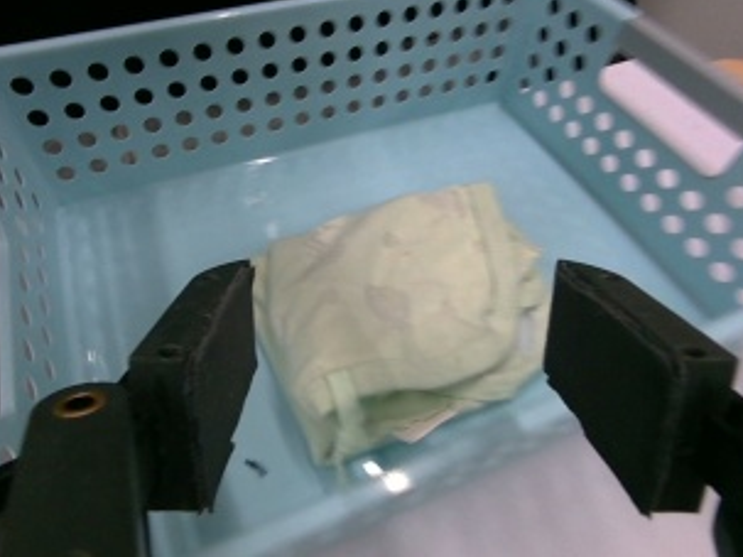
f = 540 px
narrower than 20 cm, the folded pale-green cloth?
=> yep
